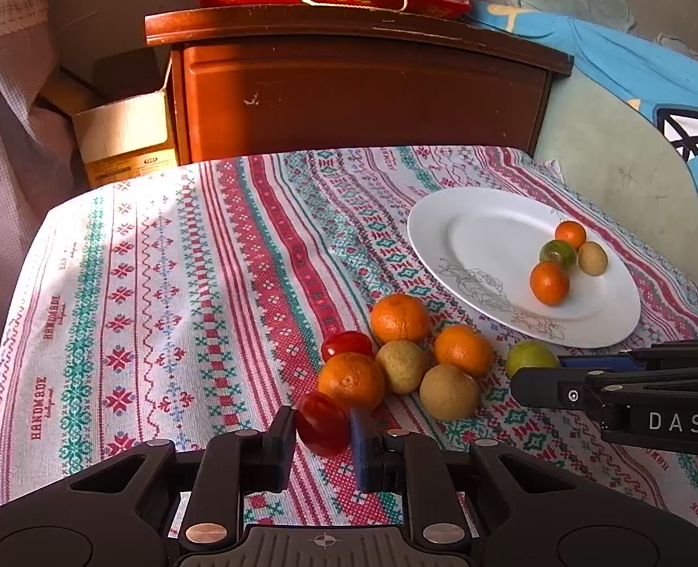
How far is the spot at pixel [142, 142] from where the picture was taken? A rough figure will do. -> 44 centimetres
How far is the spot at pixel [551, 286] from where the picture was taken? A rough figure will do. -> 25 centimetres
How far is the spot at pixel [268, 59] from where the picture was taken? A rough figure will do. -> 33 centimetres
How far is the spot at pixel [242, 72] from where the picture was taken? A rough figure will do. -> 33 centimetres
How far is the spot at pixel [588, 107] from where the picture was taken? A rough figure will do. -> 41 centimetres
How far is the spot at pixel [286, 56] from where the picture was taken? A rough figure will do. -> 33 centimetres
